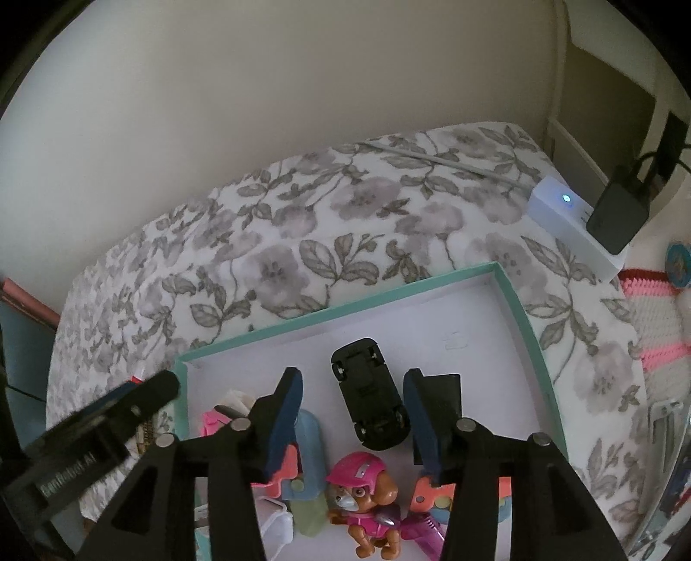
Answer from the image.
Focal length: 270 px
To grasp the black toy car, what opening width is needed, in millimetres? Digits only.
34

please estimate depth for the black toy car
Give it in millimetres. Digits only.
165

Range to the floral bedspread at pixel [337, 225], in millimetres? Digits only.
262

